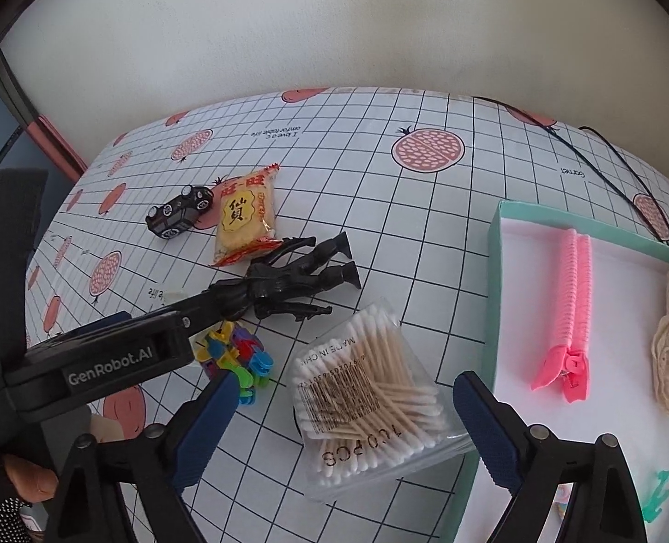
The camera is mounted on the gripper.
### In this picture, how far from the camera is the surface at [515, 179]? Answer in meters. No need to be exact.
0.20 meters

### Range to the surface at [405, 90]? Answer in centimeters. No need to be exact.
29 centimeters

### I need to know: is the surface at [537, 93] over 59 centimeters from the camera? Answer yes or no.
No

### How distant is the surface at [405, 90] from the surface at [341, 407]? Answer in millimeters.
343 millimeters

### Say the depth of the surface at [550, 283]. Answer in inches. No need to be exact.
6 inches

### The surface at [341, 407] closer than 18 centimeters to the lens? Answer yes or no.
Yes

